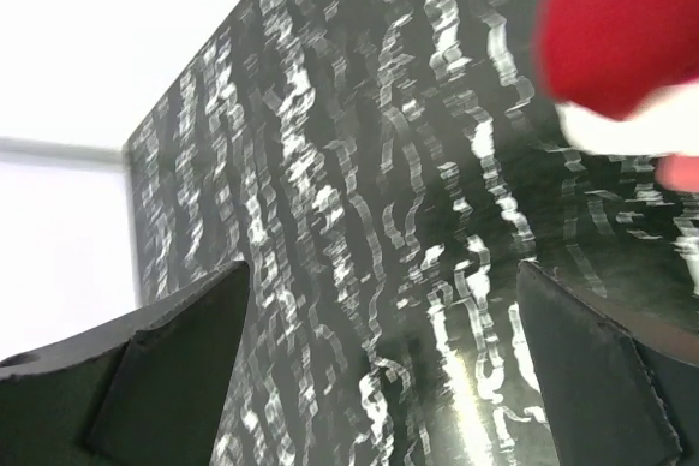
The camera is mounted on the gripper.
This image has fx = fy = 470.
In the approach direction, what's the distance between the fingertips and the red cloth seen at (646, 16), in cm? 6.1 cm more.
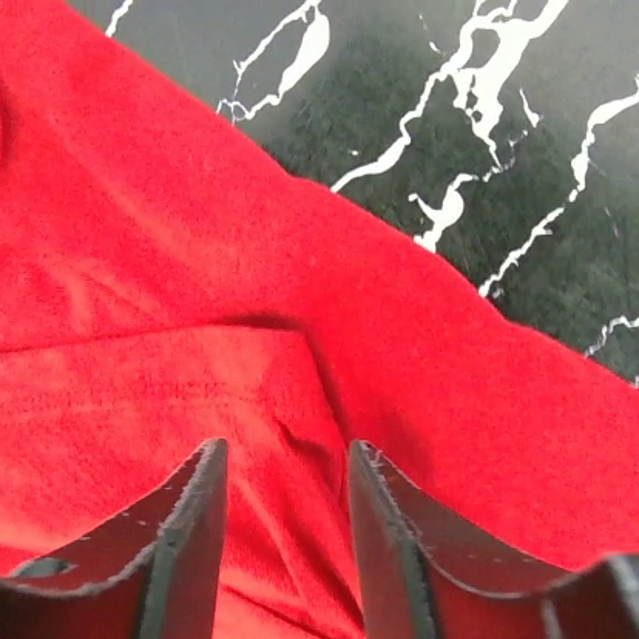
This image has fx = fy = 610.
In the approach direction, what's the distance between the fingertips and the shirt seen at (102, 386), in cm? 4.6 cm more.
